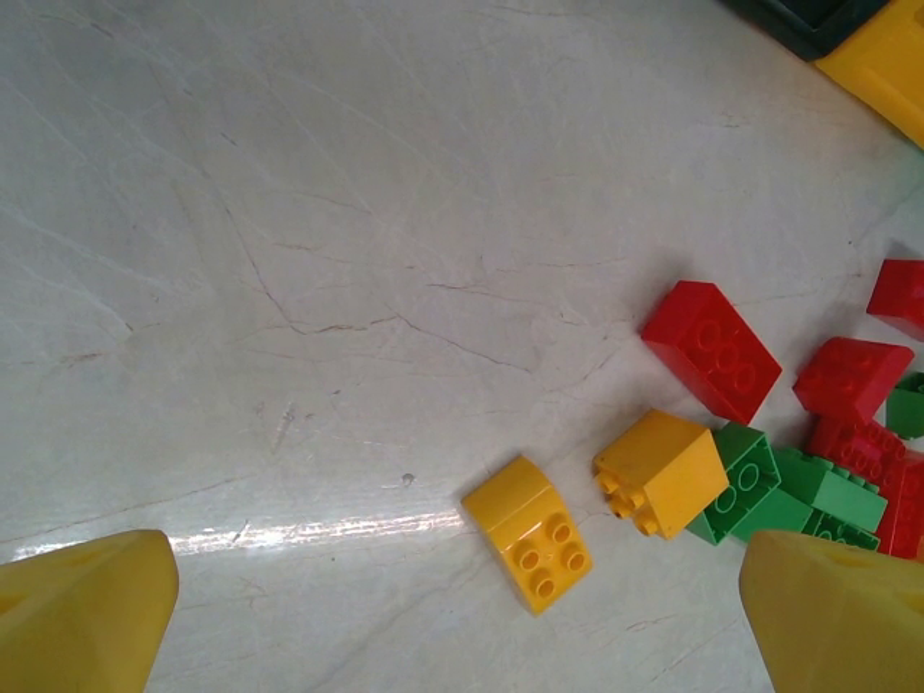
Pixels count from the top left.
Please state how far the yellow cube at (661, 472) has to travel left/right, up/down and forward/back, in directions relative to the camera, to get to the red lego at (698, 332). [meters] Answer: 0.018 meters right, then 0.055 meters up, then 0.008 meters forward
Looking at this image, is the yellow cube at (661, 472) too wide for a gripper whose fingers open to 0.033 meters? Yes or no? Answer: yes
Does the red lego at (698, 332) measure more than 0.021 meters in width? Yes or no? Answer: yes
